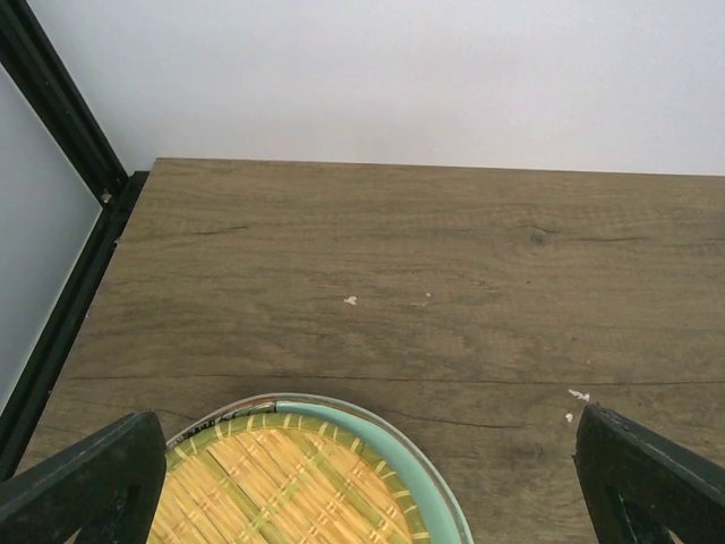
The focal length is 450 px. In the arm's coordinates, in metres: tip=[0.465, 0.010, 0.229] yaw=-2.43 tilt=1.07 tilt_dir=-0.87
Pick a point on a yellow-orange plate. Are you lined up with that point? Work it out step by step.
Yellow-orange plate: at (284, 486)
Where the gripper would land if it went straight down: (366, 536)
Error right in the picture ≈ -0.047 m
Error up in the picture ≈ 0.026 m
Picture right, in the arm's axes = (cos(yaw), sin(yaw)) = (cos(-2.43), sin(-2.43)) = (-0.757, -0.653)
Picture up, in the arm's axes = (-sin(yaw), cos(yaw)) = (0.653, -0.757)
Move = error right · picture right + error up · picture up = -0.047 · (-0.757, -0.653) + 0.026 · (0.653, -0.757) = (0.053, 0.011) m
New position = tip + move = (0.465, 0.010) + (0.053, 0.011) = (0.518, 0.021) m
Distance to move = √(0.053² + 0.011²) = 0.054 m
Lined up (within 0.02 m)? 0.054 ≥ 0.02, so no
